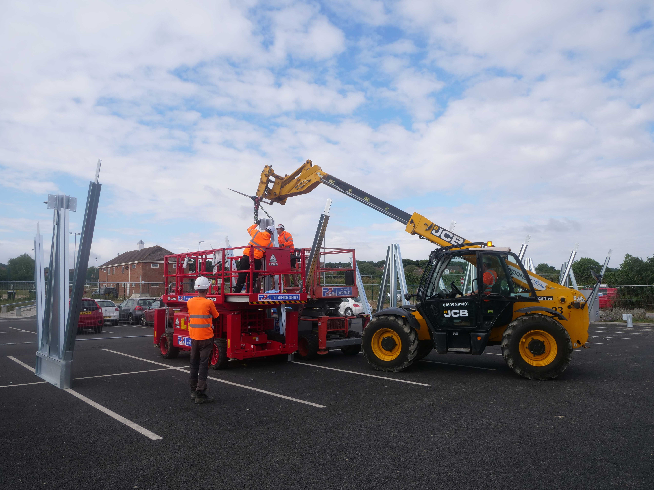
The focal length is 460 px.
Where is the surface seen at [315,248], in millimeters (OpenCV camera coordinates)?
(-246, 74, 9570)

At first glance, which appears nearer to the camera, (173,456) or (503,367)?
(173,456)

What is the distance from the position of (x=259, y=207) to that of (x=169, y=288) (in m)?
3.11

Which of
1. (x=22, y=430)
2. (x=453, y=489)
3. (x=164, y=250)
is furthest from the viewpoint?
(x=164, y=250)

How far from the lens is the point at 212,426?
544cm

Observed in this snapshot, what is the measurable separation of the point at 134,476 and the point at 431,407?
152 inches

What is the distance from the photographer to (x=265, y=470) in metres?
4.13

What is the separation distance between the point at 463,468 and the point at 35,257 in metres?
8.41

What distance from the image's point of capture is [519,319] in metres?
7.81

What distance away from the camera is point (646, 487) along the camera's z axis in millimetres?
3681

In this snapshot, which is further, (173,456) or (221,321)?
(221,321)

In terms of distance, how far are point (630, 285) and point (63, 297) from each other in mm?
23445

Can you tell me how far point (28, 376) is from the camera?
8.64 metres

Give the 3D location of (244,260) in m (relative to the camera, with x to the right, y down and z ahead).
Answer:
(-1.69, 0.32, 9.35)

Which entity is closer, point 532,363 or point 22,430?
point 22,430

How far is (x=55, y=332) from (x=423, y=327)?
6.71 meters

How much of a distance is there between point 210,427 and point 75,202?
16.5ft

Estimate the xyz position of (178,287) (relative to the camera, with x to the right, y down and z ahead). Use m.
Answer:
(-3.50, 1.01, 10.75)

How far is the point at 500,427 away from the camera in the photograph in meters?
5.29

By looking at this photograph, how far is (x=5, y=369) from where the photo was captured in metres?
9.39

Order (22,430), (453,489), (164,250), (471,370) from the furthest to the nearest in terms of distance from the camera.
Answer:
(164,250), (471,370), (22,430), (453,489)

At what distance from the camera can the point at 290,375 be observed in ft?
28.4

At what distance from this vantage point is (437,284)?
29.2 ft
